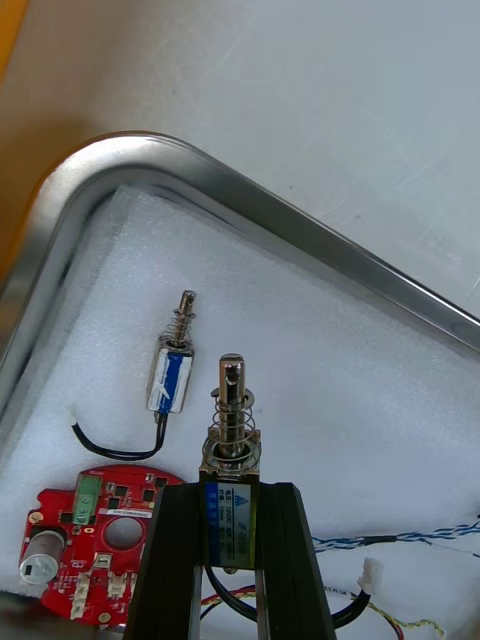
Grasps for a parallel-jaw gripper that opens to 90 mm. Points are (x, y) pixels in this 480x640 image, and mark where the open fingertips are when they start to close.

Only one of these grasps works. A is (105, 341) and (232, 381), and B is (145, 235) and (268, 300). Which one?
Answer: A

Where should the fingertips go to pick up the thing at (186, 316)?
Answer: [[122, 370], [206, 399]]

